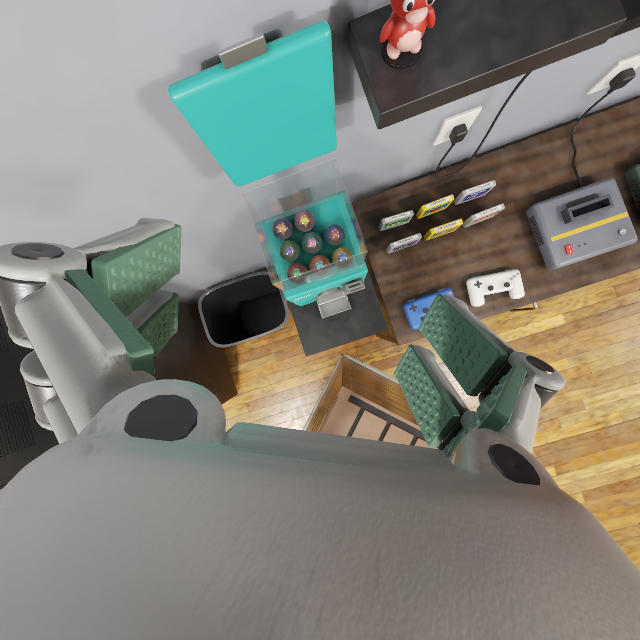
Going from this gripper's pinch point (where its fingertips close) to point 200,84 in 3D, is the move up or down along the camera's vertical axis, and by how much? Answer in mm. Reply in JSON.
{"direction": "up", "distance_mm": 252}

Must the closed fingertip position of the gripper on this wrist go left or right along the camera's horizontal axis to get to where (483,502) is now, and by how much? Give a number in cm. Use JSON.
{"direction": "right", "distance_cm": 2.8}

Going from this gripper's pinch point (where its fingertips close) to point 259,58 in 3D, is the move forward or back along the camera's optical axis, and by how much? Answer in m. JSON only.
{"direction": "forward", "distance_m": 0.163}

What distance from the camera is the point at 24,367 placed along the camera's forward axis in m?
0.070

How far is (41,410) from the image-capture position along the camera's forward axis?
0.244 feet

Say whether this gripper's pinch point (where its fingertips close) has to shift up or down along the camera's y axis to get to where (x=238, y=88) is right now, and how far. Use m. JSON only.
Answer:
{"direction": "up", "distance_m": 0.260}

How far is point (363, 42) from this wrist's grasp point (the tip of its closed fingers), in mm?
411

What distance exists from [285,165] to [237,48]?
190 millimetres

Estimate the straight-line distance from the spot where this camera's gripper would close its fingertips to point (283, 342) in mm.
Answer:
1455

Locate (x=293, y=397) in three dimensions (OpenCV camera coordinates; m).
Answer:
(-0.150, 0.438, 1.553)

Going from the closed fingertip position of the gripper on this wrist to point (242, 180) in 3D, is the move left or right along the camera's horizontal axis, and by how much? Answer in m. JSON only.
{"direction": "left", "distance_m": 0.126}

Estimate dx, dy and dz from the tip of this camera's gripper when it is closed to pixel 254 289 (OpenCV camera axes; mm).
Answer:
(-331, -153, 1283)

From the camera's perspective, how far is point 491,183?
741 millimetres

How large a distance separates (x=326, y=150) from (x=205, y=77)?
215 millimetres

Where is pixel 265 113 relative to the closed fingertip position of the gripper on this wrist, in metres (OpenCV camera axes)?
(-0.064, -0.263, 0.226)

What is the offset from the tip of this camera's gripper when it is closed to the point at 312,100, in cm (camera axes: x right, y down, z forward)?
(-0.3, -28.3, 23.0)

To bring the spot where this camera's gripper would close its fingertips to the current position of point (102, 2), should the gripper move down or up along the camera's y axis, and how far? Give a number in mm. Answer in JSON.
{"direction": "up", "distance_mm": 299}

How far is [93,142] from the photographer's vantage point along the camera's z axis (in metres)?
0.397

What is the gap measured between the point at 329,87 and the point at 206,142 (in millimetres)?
176

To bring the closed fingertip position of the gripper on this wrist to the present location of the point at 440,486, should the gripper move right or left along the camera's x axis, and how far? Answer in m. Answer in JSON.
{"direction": "right", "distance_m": 0.023}
